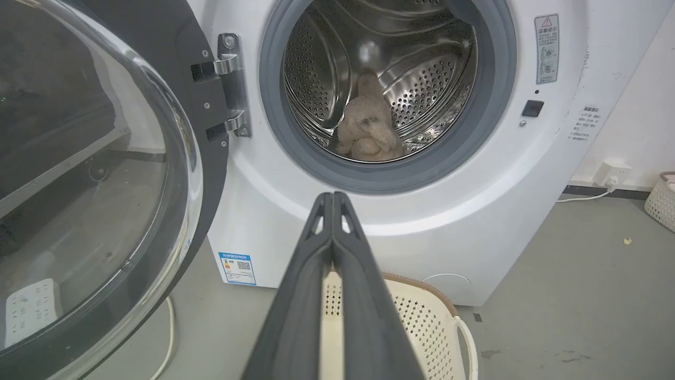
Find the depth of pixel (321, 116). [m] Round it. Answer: 0.77 metres
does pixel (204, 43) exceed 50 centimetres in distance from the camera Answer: no
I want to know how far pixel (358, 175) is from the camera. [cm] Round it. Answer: 45 centimetres
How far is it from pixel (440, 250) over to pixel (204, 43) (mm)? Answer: 487 millimetres
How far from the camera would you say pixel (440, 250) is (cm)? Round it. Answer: 48 centimetres
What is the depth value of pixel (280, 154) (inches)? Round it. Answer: 17 inches
